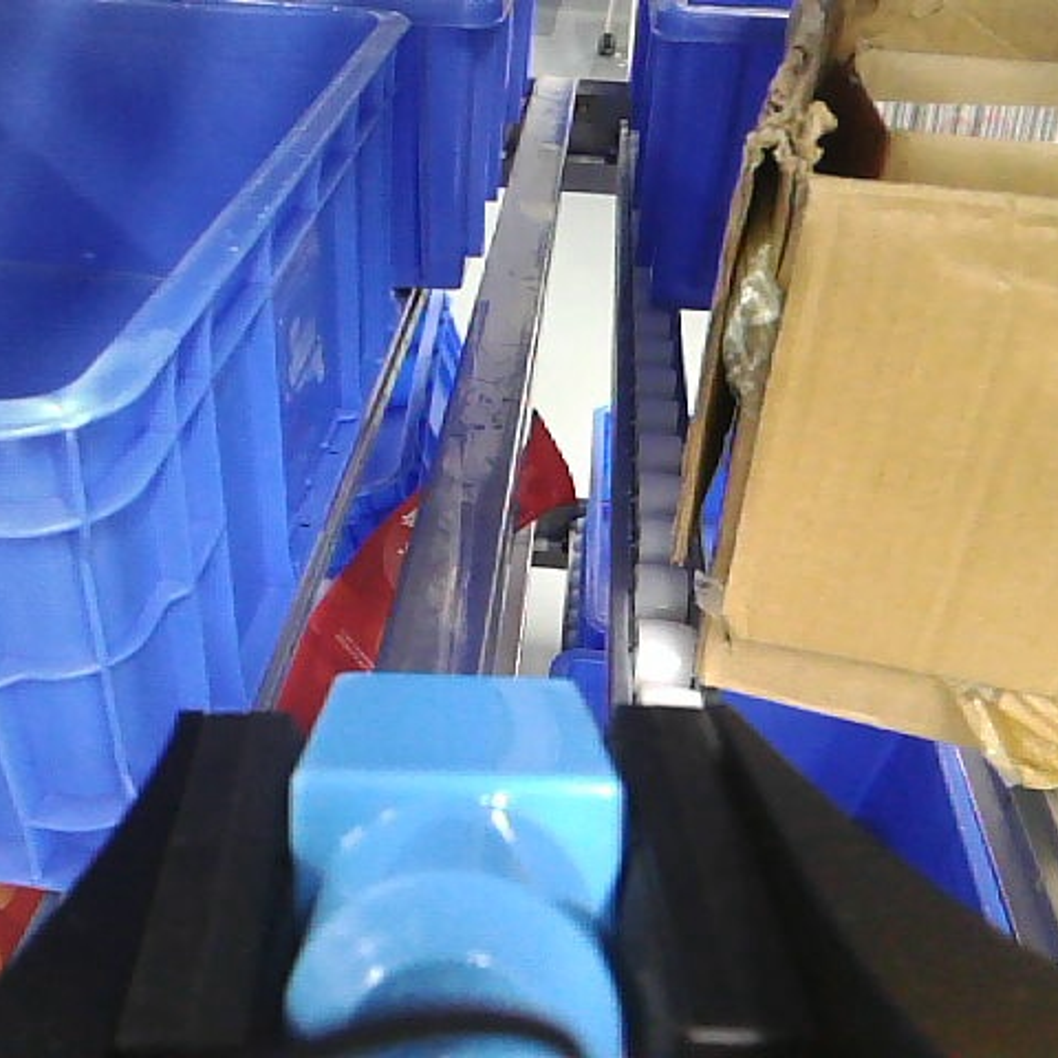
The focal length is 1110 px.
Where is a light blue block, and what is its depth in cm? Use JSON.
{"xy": [444, 774], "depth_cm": 9.4}
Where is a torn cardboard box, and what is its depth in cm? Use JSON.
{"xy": [937, 422], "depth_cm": 29.6}
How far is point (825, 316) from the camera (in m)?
0.288
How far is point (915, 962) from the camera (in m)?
0.071
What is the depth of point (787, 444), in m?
0.309
